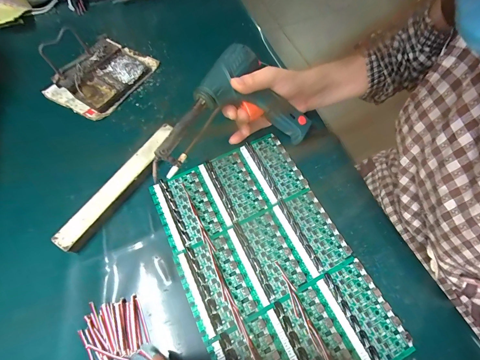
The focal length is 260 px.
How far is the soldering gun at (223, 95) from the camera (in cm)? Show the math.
Edges: (152, 164), (310, 120)
True size ≈ 19.9 cm
Apparent size = √((310 - 152)² + (164 - 120)²) = 164 px
Distance = focal length × true size / apparent size = 260 × 19.9 / 164 = 31.5 cm
